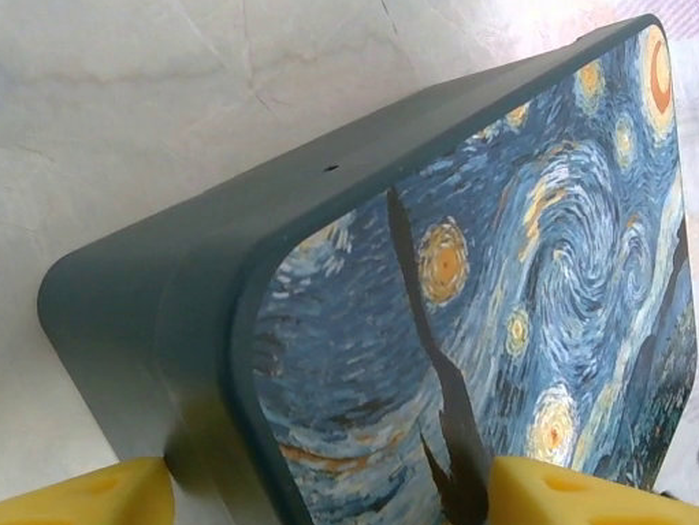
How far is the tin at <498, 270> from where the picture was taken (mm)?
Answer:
I'd say 93 millimeters.
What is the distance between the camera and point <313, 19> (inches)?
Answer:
Roughly 6.5 inches.
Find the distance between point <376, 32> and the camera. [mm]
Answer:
The camera is 186 millimeters from point <376, 32>.
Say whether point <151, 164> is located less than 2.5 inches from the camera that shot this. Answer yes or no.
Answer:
no
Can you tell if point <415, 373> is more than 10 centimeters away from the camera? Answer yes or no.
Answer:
no
